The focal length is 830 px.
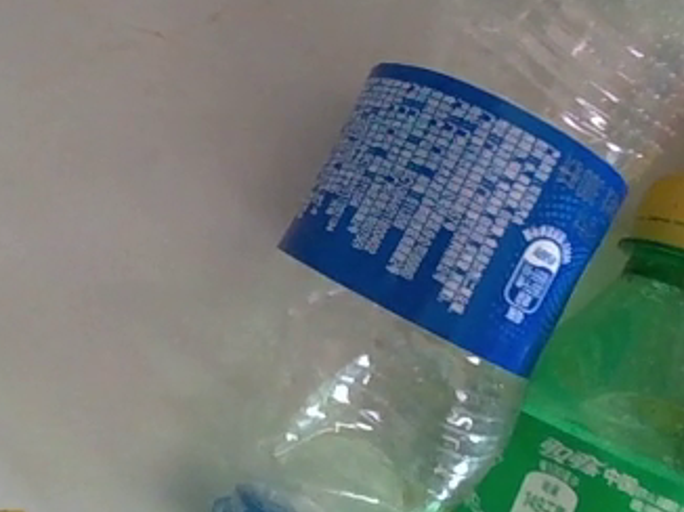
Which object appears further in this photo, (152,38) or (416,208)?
(152,38)

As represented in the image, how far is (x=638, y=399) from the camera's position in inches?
6.44

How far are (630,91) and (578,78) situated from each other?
1.5 cm

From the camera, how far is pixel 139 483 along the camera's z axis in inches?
7.25

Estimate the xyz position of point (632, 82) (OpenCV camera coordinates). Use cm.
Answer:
(5.5, -3.2, 15.3)

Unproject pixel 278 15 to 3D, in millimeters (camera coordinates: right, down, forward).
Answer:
(-14, -54, 185)

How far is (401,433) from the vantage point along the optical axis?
5.76 inches

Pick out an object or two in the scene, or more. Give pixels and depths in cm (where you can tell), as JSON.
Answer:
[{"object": "green bottle", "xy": [605, 500], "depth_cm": 15.5}, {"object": "clear blue-capped bottle", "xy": [466, 196]}]

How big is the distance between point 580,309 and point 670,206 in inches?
1.18

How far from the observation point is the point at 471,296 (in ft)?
0.465

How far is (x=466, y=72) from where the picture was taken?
0.147 meters

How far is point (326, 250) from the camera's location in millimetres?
149

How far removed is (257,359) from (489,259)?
0.070 m

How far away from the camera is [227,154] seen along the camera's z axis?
18.4cm

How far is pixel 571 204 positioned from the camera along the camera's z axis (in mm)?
145

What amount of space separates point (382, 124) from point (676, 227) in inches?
2.84

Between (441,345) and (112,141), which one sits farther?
(112,141)

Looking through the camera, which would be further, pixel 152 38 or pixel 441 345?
pixel 152 38
